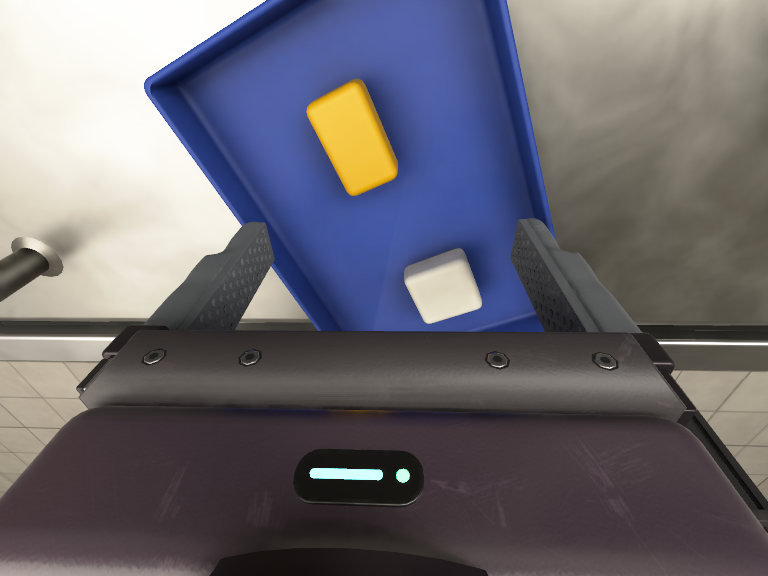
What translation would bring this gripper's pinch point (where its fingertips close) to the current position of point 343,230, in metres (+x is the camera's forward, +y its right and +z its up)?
(0.036, -0.025, 0.010)

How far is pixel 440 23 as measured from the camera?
144mm

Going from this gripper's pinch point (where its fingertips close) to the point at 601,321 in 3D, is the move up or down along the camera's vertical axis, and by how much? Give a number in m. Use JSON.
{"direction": "down", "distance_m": 0.031}

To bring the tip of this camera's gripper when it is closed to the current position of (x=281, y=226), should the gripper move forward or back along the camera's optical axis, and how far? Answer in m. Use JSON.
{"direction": "forward", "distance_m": 0.037}

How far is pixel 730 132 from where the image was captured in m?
0.166

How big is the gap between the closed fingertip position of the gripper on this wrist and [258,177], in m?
0.079

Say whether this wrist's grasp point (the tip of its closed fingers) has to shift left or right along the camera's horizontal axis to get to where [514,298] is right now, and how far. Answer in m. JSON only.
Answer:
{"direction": "right", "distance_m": 0.078}

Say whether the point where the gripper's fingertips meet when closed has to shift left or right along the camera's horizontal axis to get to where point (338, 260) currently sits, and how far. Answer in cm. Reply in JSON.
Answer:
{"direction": "left", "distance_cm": 3.0}

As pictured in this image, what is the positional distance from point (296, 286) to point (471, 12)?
0.151 m

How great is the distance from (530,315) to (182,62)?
0.219 meters

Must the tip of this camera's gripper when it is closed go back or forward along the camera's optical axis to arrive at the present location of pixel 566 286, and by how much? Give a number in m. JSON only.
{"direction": "back", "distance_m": 0.050}

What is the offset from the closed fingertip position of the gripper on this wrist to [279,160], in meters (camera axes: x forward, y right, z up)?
(0.016, -0.055, 0.042)

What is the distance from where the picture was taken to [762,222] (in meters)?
0.191

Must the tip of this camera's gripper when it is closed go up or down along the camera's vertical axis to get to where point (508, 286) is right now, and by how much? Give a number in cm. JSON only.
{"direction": "down", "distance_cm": 2.1}

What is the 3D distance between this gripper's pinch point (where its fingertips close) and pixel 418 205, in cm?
3.7

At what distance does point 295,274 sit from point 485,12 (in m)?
0.151

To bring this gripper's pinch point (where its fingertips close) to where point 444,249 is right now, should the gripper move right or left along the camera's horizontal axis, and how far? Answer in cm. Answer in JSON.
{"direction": "right", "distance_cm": 3.2}

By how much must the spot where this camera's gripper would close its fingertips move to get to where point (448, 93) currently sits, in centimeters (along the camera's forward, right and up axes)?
(-0.4, 2.6, 6.5)

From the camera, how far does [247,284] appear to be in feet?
0.463

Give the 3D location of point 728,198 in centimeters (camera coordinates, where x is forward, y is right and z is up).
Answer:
(18.4, 17.8, 4.6)
